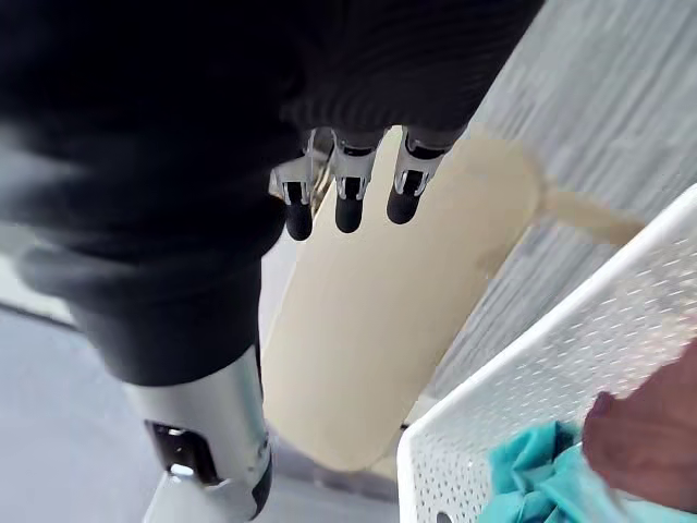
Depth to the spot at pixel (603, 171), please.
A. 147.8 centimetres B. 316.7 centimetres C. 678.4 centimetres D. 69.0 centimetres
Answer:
D
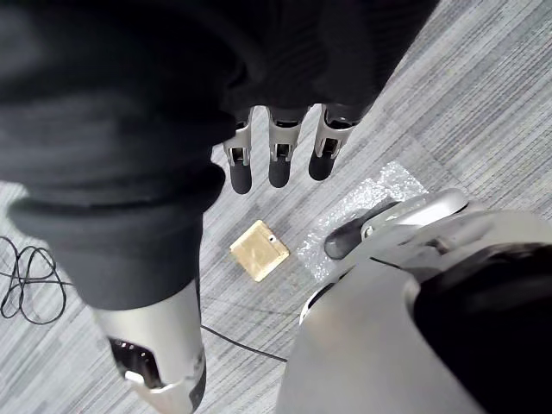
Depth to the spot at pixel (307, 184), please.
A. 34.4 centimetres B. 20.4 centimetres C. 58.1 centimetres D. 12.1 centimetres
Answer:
C
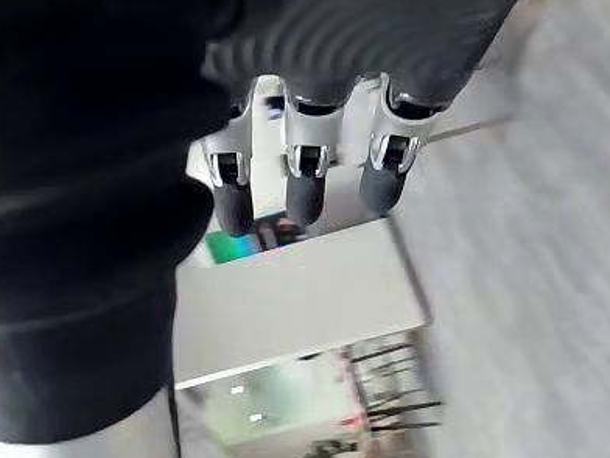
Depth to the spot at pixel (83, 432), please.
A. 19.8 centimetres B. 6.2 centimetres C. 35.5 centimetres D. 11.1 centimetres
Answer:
B
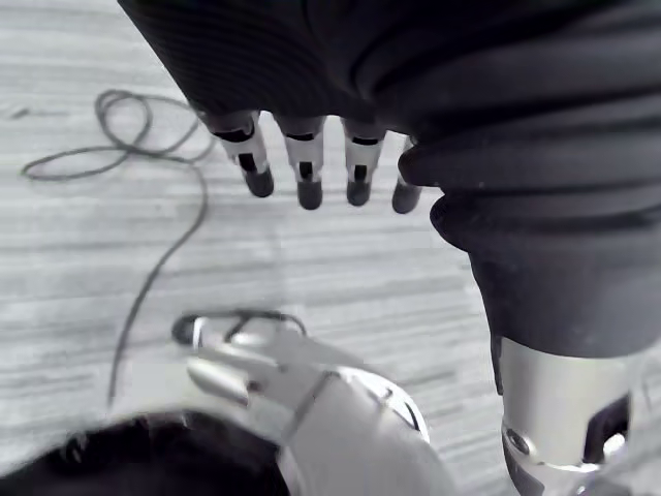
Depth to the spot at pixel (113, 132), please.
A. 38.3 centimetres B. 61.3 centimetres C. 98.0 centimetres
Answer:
B
